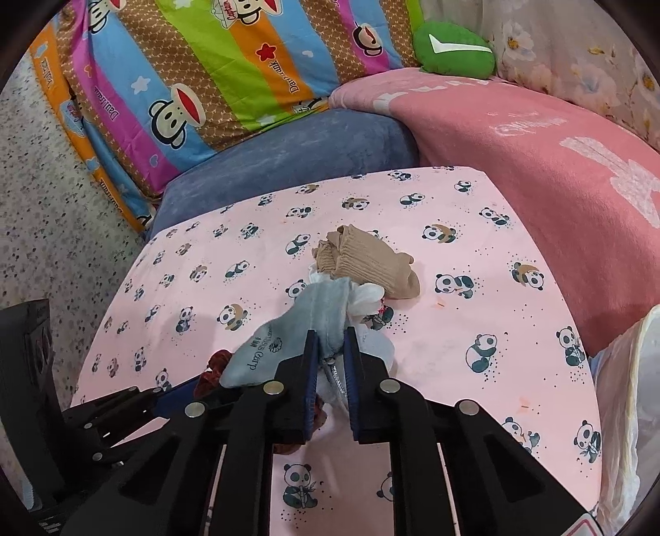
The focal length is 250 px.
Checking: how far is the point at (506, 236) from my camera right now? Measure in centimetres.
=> ~21.7 centimetres
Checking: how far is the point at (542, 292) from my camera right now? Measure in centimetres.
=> ~16.7 centimetres
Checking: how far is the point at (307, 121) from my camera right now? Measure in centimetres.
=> ~74.6 centimetres
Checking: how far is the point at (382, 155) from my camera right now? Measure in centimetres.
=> ~58.1 centimetres
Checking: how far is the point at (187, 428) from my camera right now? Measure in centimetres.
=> ~5.5 centimetres
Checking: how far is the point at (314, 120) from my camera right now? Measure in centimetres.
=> ~72.4 centimetres
